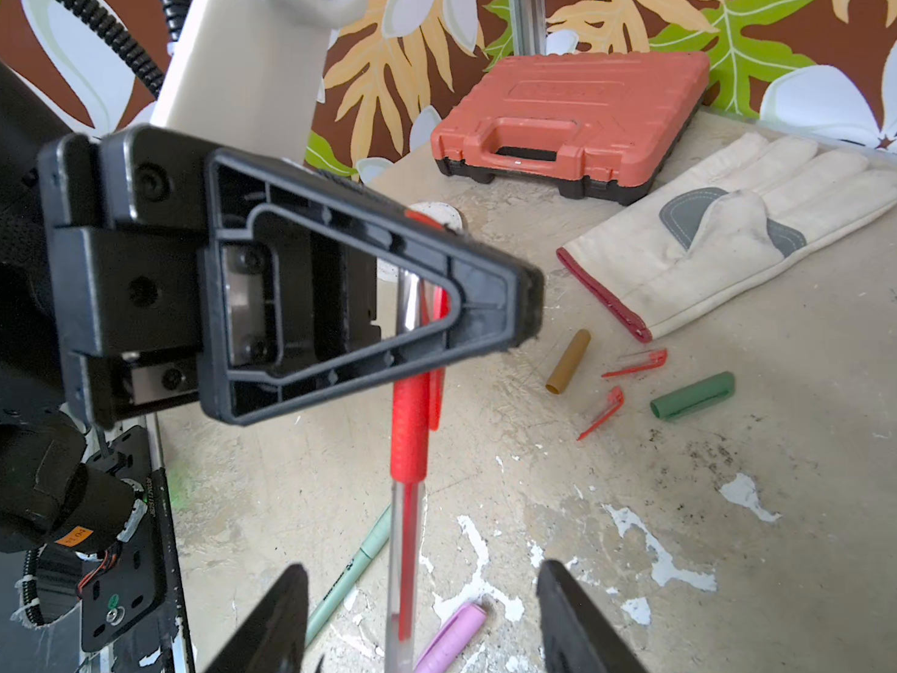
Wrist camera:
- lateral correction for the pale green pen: left
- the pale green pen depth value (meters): 0.31
